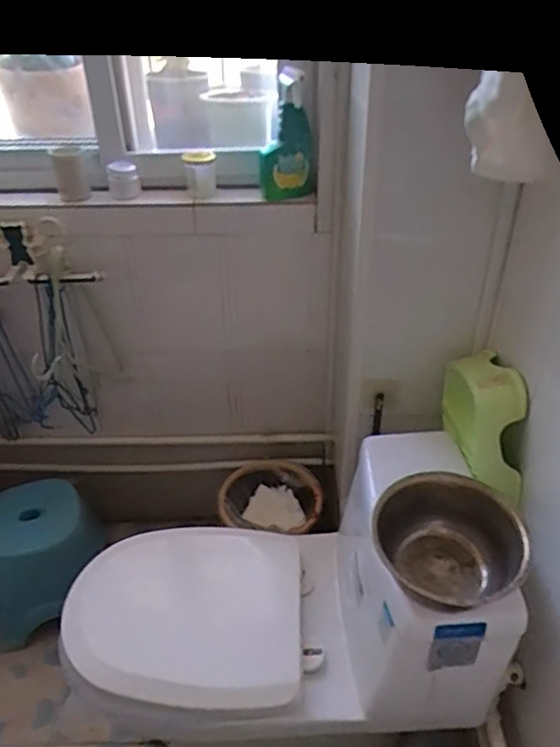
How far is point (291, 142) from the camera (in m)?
1.11
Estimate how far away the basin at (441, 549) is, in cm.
81.0
